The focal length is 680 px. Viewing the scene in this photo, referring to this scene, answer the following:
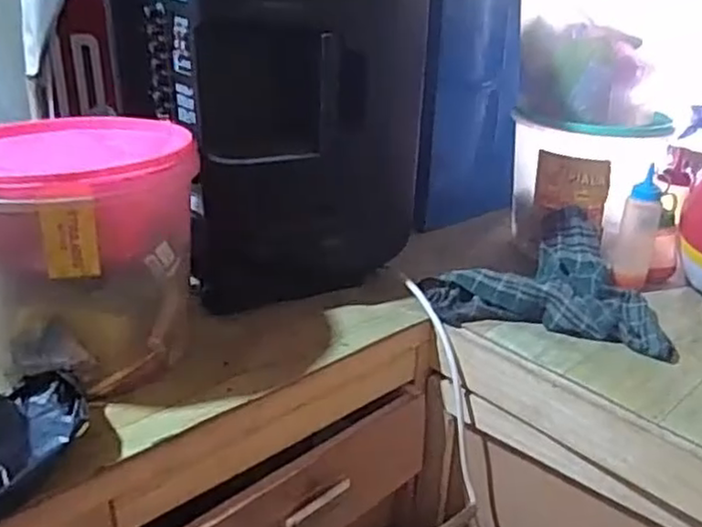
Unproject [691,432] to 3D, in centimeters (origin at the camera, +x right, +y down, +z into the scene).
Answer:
(37.2, 18.4, 69.0)

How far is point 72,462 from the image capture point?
2.095 feet

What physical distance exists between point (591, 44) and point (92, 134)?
2.198 ft

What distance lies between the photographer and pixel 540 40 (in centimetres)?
100.1

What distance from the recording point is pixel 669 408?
721 millimetres

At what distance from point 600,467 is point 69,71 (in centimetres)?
107.3

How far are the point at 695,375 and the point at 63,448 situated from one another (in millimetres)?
689

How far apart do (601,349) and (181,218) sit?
0.548m

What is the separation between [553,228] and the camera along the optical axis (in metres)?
1.064

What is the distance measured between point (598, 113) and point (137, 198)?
66.3 centimetres

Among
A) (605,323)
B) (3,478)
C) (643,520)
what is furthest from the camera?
(605,323)

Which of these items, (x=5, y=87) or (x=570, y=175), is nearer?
(x=570, y=175)

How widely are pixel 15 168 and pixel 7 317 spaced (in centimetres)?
14.5

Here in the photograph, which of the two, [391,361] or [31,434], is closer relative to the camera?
[31,434]

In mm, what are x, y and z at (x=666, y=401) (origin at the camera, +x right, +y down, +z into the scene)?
(365, 159, 734)

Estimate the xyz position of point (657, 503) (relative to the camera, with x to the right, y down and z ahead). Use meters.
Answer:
(0.356, 0.278, 0.734)

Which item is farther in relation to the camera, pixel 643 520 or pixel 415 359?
pixel 415 359

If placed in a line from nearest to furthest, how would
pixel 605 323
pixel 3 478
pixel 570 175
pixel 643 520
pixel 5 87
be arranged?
1. pixel 3 478
2. pixel 643 520
3. pixel 605 323
4. pixel 570 175
5. pixel 5 87

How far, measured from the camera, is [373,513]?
1.078m

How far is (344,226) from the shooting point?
919mm

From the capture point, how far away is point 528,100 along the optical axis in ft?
3.462

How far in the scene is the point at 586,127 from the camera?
995 mm

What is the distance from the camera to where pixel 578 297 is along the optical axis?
886 mm
